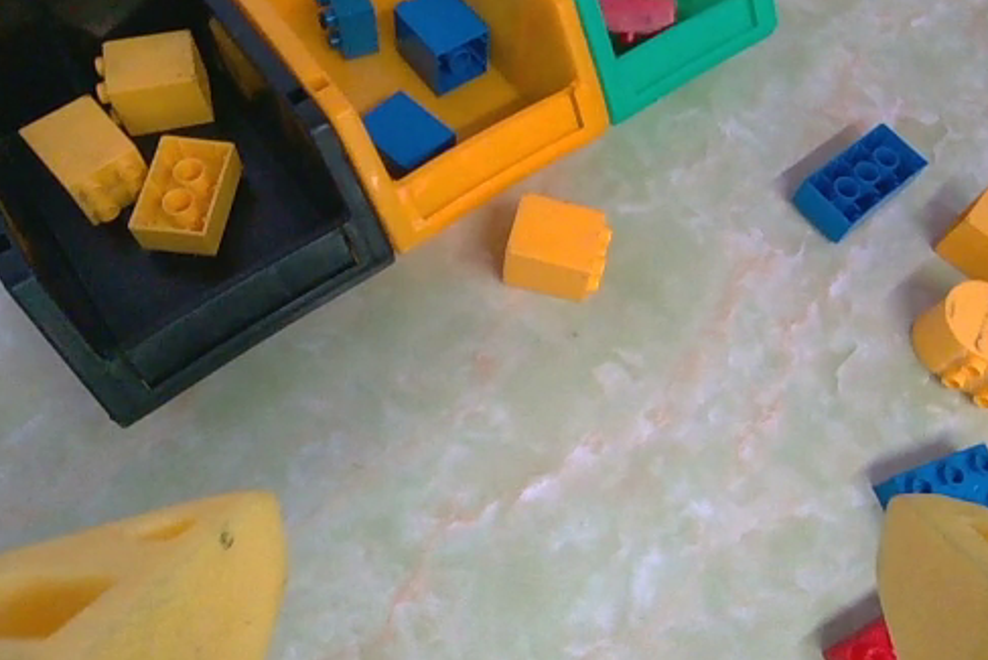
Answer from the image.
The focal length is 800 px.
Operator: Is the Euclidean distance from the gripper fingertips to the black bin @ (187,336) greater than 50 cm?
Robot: No.
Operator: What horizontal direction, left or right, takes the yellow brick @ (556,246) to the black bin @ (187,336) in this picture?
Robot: Left.
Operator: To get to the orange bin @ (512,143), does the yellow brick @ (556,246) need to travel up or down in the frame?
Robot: Up.
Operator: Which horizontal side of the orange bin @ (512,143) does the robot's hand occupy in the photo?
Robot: Right.
